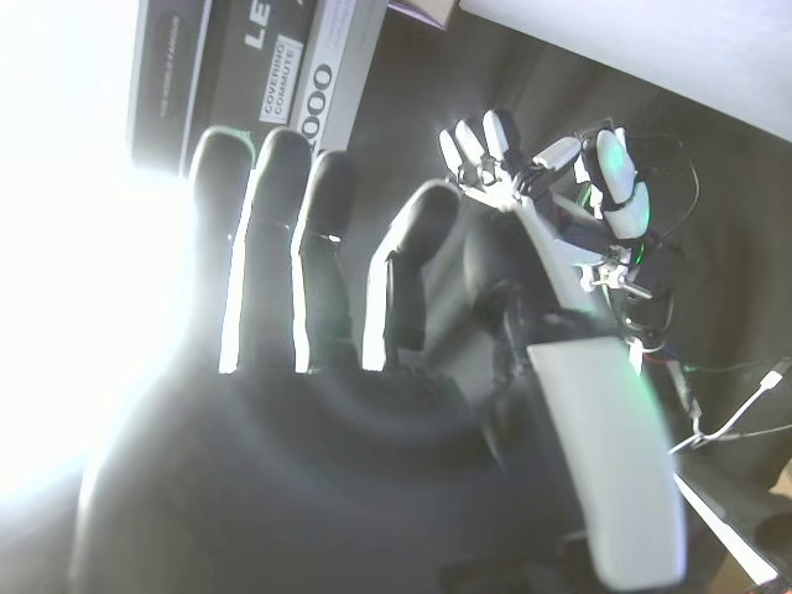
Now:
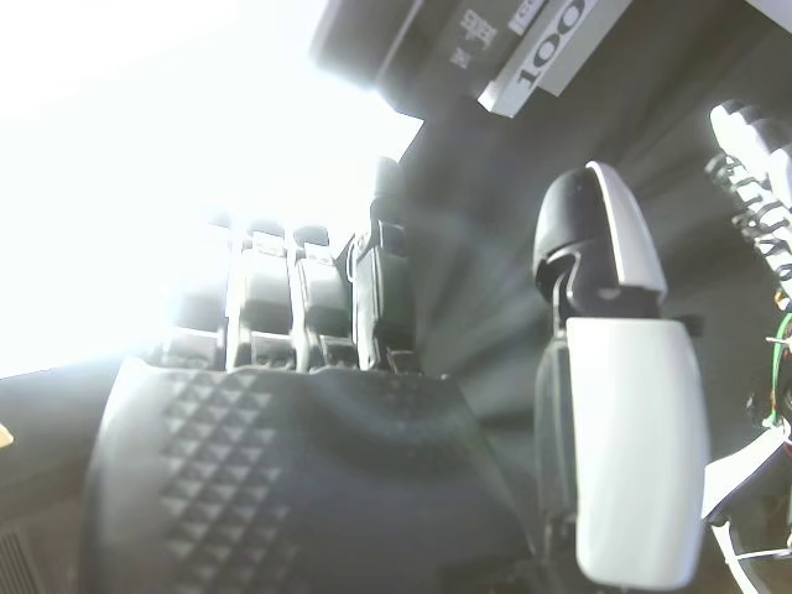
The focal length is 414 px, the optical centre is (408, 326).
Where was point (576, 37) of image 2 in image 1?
[331, 111]
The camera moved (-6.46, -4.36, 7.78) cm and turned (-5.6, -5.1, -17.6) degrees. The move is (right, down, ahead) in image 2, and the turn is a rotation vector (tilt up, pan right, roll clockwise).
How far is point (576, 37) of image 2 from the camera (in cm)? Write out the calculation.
Match in image 1: (331, 111)
Lens distortion: small
With the camera's turn undone = (331, 111) rotated by (5.6, 5.1, 17.6) degrees = (443, 50)
Shift in x = 443 - 576 = -133 px
Pixels from centre = 443 - 408 = 35 px
Depth = (focal length * move right - pixels from centre * move ahead) / shift = (414 * (-6.46) - 35 * 7.78) / (-133) = (-2674.44 - 272.3) / (-133) = -2946.74 / (-133) = 22.2 cm
